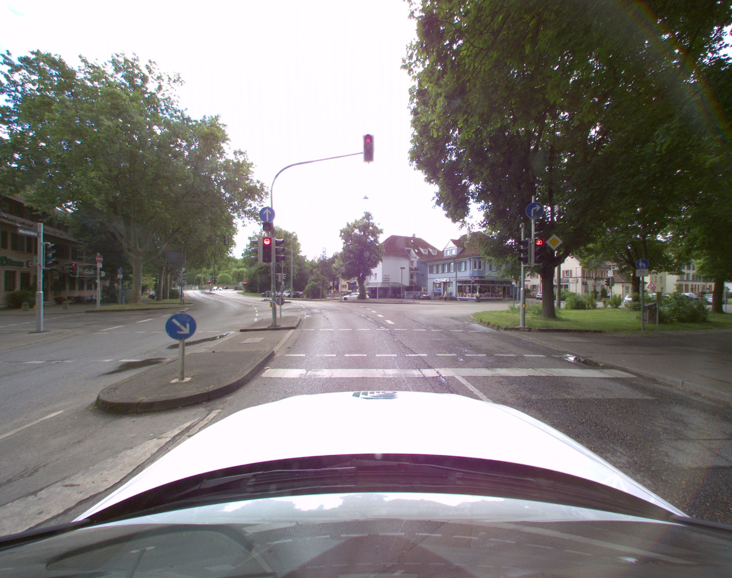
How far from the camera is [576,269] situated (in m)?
50.4

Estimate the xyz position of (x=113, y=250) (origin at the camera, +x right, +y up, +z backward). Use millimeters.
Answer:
(-25051, 3541, -26609)

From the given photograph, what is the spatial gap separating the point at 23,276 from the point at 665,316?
44.1m

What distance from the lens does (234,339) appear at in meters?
8.65

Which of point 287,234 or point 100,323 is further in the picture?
point 287,234

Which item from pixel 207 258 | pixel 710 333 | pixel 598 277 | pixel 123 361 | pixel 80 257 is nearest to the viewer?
pixel 123 361

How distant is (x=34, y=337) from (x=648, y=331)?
22527 millimetres

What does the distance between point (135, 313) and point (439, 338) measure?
21.6m

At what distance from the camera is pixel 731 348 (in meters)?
7.52

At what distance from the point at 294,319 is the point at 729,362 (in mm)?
13139

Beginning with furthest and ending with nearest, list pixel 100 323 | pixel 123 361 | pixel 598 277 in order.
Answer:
pixel 598 277
pixel 100 323
pixel 123 361

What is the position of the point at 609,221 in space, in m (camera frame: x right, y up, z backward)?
(11.30, 3.06, -12.98)

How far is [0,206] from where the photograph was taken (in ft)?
70.2

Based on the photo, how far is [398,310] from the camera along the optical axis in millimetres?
20128

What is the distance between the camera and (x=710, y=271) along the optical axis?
17573 mm

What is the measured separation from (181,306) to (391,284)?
129 feet

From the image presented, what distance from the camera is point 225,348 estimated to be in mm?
7127

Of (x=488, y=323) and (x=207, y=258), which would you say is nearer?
(x=488, y=323)

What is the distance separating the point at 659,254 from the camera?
2278cm

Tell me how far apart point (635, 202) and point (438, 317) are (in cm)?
914

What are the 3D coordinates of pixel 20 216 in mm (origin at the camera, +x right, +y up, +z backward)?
(-30167, 6059, -23564)

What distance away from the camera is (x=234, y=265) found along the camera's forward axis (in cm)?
5354

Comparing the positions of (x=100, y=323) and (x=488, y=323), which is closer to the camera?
(x=488, y=323)
